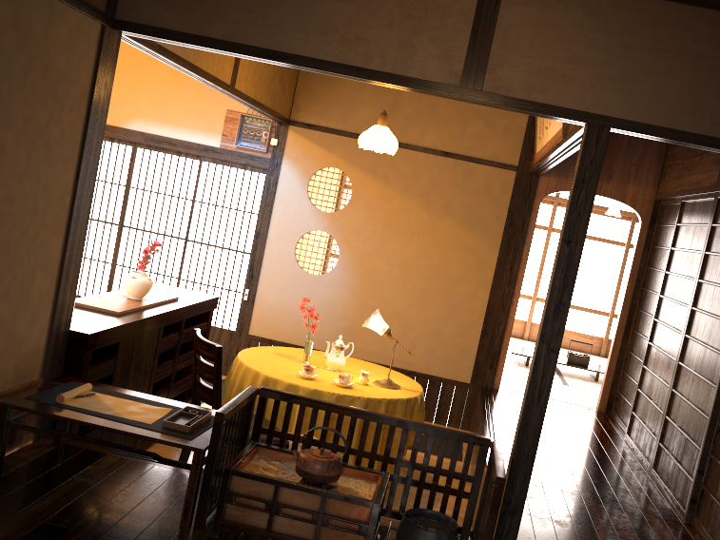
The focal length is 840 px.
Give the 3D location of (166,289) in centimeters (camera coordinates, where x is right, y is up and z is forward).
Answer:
(-141, -14, 622)

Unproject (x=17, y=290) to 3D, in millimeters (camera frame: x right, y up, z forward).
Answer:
(-1474, -89, 3696)

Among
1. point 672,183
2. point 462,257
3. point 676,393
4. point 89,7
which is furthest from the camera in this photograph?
point 462,257

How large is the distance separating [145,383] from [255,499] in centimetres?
210

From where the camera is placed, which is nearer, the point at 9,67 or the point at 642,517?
the point at 9,67

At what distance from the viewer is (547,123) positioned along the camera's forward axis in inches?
228

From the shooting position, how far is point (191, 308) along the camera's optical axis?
5.79 m

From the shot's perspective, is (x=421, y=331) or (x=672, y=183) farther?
(x=421, y=331)

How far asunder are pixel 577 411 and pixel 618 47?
14.7 feet

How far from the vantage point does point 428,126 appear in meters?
7.71

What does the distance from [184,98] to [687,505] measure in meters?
5.61

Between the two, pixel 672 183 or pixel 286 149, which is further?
pixel 286 149

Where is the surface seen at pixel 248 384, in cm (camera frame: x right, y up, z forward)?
(-72, -74, 545)

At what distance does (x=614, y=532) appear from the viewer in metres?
4.43

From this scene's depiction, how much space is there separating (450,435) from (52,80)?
233 centimetres

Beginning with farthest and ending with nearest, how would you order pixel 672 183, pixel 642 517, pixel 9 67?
pixel 672 183 > pixel 642 517 > pixel 9 67

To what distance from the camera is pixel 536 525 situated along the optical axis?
4312 millimetres

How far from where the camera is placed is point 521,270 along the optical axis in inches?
302

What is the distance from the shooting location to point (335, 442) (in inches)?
156

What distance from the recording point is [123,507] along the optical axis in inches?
140

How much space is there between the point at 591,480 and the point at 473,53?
2955mm

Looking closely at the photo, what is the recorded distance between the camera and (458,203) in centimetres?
772

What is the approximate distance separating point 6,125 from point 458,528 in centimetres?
260
